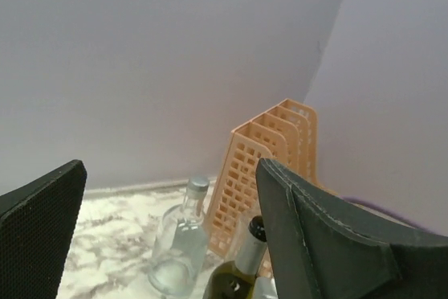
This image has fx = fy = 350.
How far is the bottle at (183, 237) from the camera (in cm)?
59.9
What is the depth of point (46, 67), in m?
0.658
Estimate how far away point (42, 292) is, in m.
0.105
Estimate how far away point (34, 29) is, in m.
0.617
